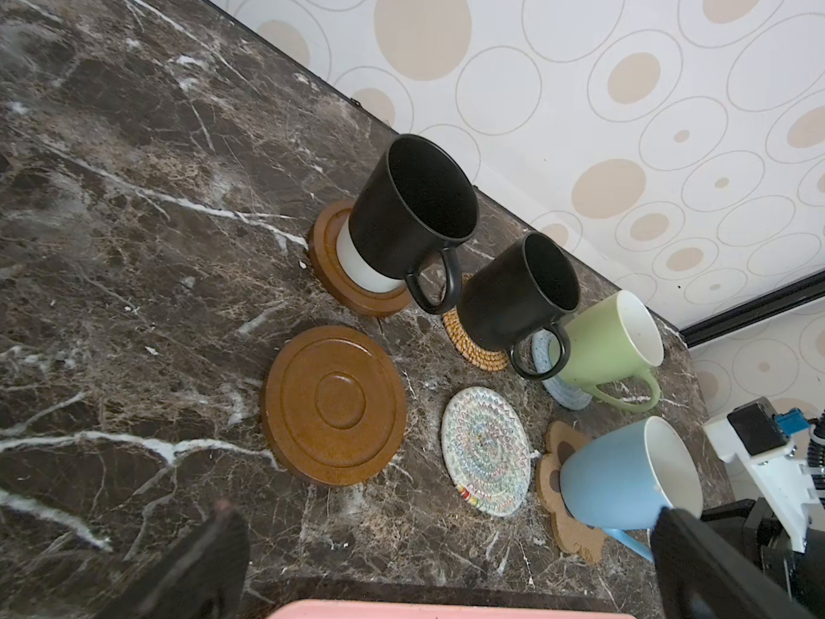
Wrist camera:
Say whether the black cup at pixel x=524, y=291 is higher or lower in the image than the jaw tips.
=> higher
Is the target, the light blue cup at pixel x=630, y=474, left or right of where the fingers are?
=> right
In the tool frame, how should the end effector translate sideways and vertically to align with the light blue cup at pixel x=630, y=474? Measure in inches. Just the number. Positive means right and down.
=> 6.1, 7.5
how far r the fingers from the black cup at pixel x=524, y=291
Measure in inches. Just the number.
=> 11.2
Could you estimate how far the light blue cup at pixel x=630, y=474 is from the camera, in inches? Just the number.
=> 13.7
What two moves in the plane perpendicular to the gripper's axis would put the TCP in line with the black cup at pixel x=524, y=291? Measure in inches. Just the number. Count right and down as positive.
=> 2.7, 2.7
